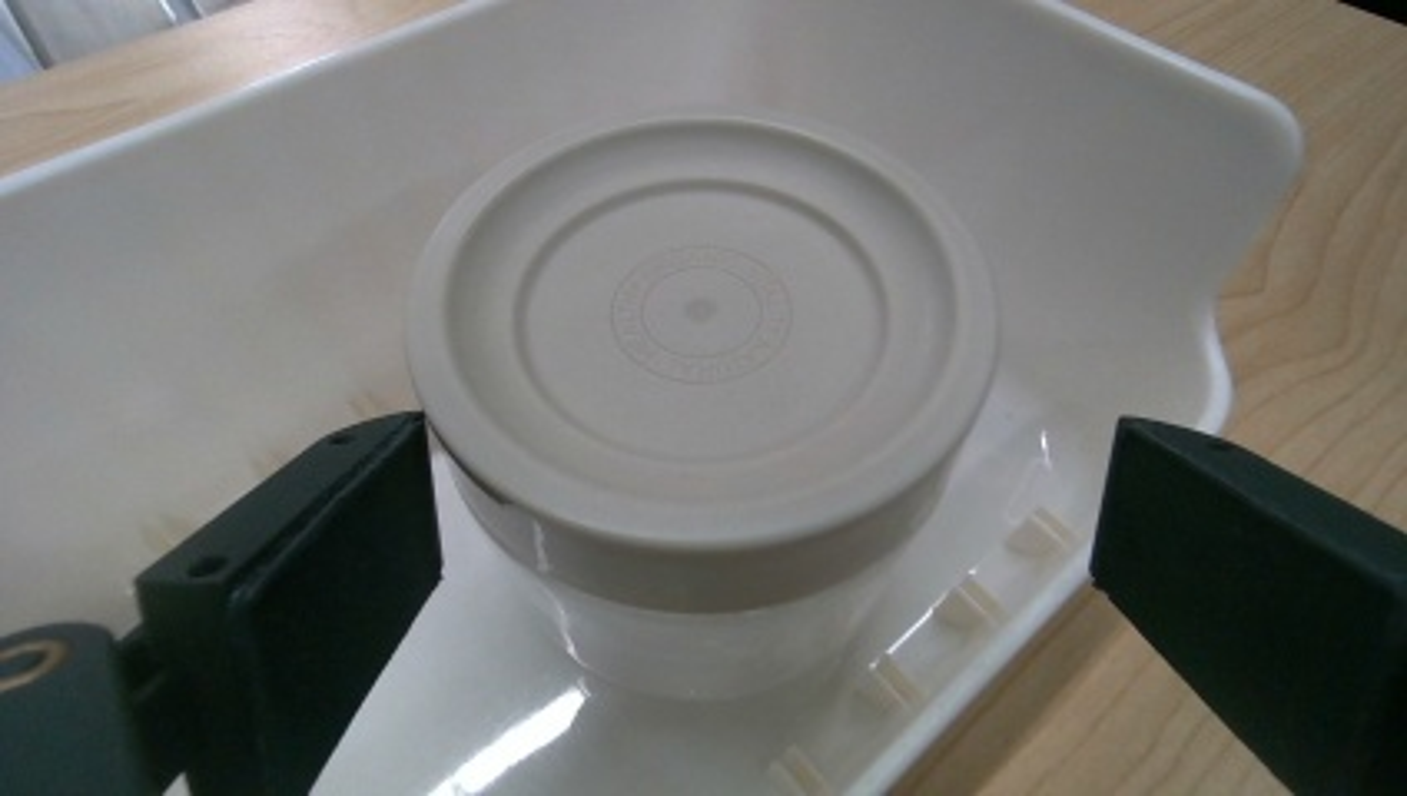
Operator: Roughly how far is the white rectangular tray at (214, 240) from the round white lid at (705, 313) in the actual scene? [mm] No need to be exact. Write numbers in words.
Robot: ninety-six millimetres
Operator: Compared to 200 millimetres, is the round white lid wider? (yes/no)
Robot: no
